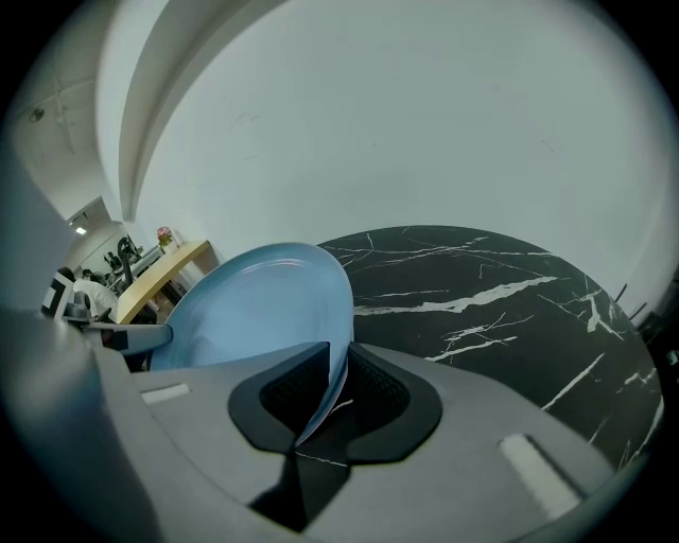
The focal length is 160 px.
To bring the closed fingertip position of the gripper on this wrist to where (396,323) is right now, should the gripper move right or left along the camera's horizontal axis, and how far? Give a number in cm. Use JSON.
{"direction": "right", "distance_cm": 7.0}

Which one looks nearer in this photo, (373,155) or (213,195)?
(373,155)

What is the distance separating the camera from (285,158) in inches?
12.92

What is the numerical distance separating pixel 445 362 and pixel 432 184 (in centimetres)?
29.9

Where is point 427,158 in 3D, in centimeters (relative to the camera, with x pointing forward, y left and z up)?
(24.2, -16.2, 19.8)

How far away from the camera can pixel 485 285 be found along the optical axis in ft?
0.551

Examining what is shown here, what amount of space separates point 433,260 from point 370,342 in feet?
0.538

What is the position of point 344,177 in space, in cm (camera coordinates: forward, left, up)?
(31.8, -1.0, 18.8)

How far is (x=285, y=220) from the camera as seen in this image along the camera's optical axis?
17.30 inches

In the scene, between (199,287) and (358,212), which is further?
(358,212)

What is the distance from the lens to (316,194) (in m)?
0.363

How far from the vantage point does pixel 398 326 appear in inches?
6.45

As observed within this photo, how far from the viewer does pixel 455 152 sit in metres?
0.215

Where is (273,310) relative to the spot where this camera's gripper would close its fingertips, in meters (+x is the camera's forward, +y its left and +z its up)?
(0.054, 0.064, 0.005)

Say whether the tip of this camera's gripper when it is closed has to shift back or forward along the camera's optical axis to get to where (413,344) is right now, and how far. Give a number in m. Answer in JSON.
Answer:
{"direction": "forward", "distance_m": 0.037}

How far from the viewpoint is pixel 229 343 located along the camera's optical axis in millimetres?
151

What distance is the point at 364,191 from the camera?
0.322 m

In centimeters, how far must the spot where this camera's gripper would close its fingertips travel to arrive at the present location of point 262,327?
9.0

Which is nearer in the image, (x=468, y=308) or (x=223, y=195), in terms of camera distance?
(x=468, y=308)

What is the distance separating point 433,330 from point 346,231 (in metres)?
0.301

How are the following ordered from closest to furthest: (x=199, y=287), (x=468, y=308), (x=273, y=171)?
1. (x=468, y=308)
2. (x=199, y=287)
3. (x=273, y=171)

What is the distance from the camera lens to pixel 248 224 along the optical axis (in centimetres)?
50.6

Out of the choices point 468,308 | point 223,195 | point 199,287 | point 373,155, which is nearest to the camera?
point 468,308

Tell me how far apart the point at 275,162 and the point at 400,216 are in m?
0.329

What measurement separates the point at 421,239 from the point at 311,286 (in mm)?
237

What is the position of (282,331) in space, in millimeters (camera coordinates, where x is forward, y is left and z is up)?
(148, 57, -66)

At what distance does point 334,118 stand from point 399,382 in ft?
1.280
